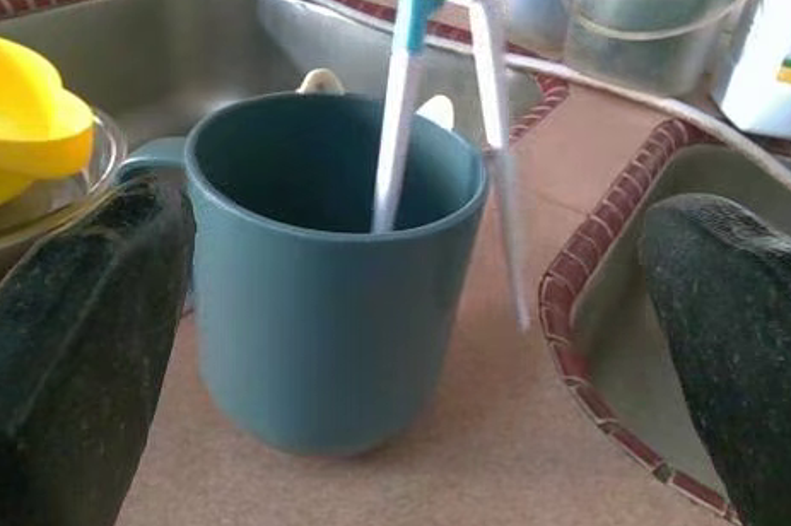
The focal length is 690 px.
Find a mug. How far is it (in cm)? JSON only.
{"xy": [325, 318], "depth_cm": 17.2}
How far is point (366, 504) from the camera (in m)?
0.204
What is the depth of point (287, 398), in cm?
19.1
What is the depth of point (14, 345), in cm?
5.8
